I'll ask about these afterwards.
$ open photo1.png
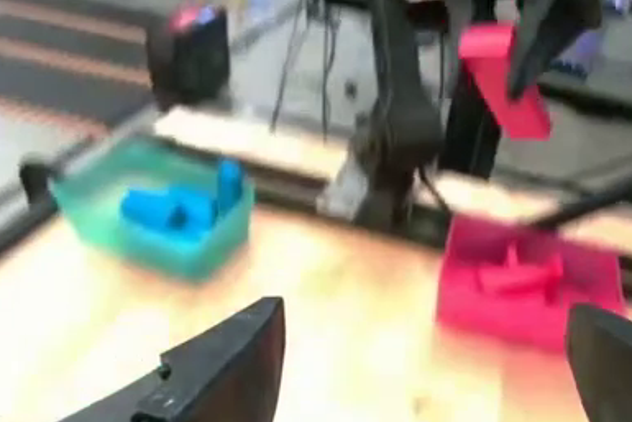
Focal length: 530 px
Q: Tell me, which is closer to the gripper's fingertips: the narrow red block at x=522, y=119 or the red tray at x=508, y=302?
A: The narrow red block.
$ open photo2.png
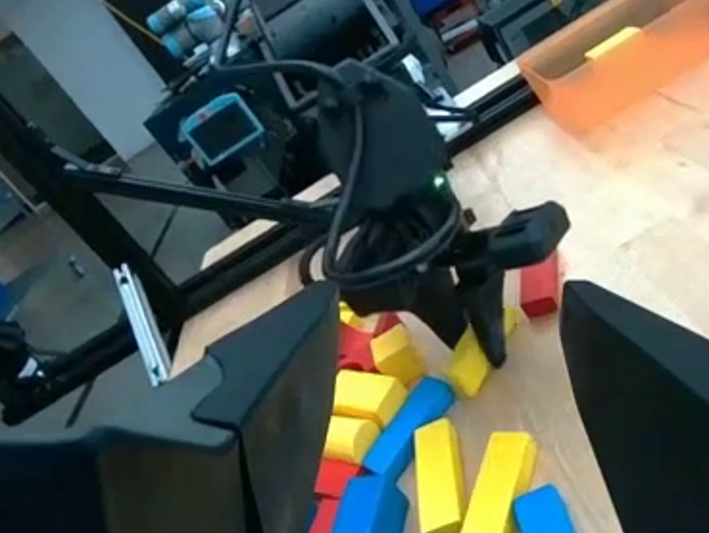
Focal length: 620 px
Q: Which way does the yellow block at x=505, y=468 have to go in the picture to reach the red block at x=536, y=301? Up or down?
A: Up.
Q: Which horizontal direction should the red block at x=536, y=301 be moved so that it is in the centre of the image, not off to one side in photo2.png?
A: Left.
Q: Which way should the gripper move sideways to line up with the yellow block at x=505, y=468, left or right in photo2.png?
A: Right.
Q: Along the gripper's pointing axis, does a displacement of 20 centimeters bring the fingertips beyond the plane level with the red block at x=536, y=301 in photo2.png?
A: No.
